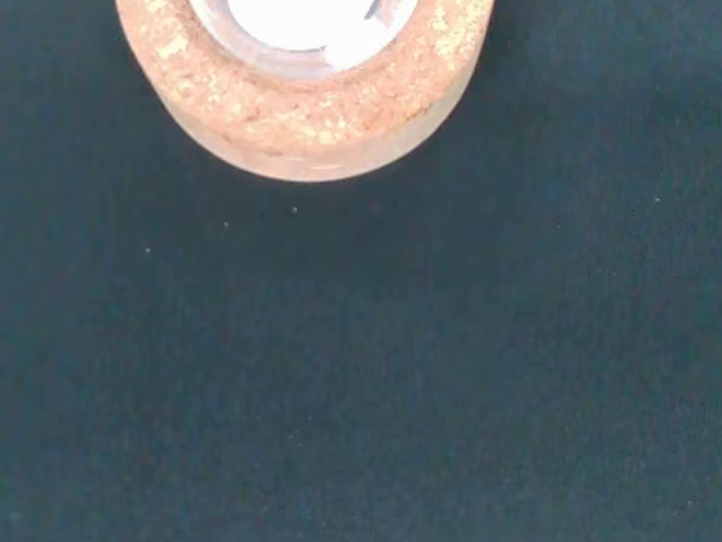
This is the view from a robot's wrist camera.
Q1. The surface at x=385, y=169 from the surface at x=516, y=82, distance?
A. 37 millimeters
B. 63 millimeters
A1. A

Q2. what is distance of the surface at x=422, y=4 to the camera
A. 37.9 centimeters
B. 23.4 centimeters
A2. B

